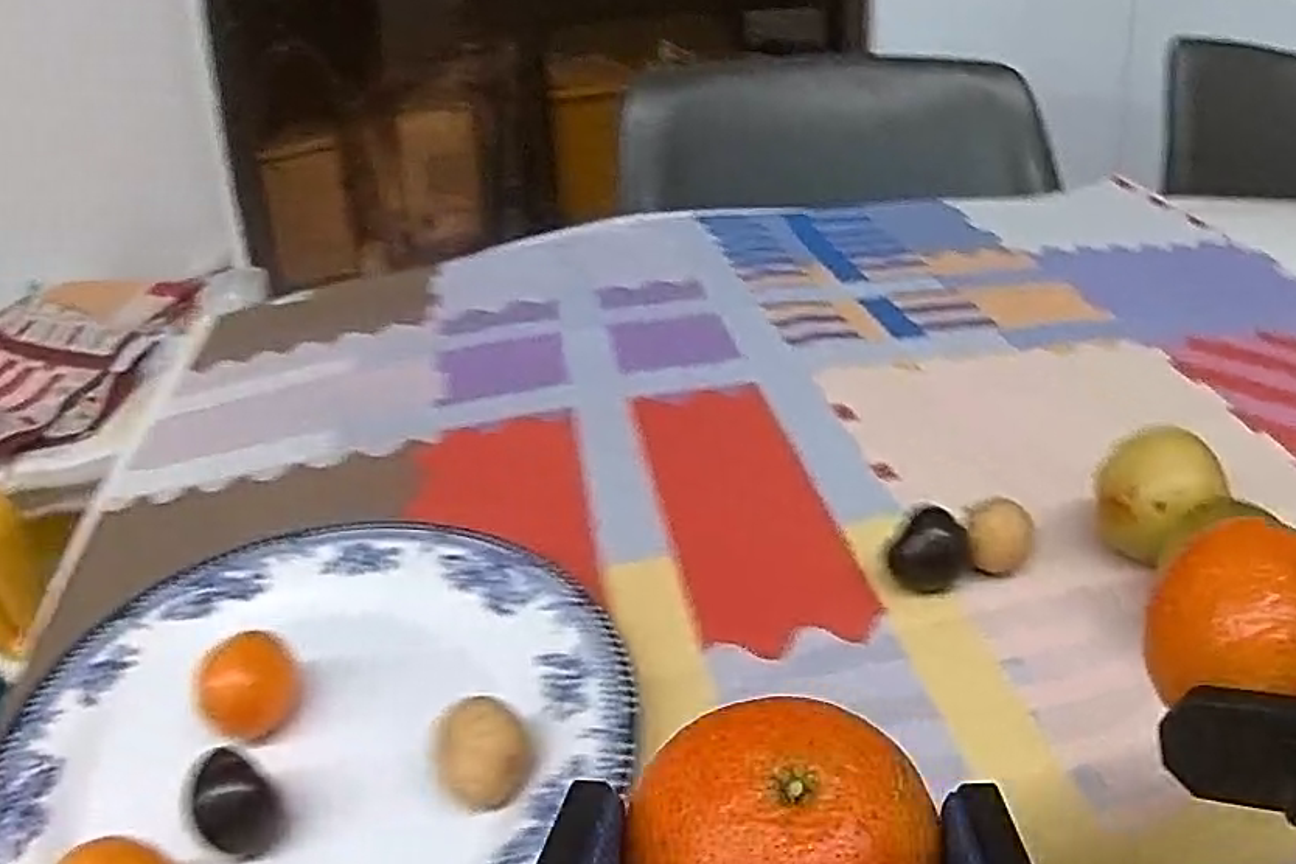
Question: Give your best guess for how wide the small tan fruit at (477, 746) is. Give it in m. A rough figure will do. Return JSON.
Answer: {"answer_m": 0.03}

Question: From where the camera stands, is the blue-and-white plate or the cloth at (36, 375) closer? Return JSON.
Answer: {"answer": "blue-and-white plate"}

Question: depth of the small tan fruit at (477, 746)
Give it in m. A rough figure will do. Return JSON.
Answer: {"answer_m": 0.23}

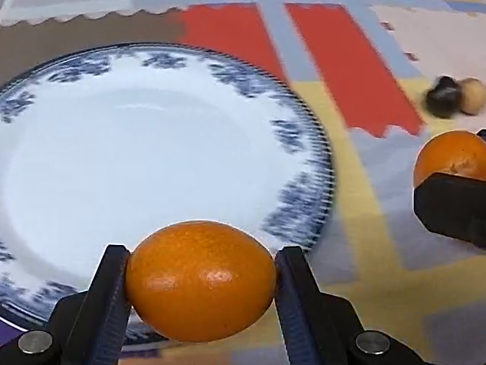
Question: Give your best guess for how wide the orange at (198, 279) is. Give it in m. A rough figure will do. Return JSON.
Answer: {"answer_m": 0.04}

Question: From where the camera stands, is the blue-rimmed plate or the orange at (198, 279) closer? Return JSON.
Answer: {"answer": "orange"}

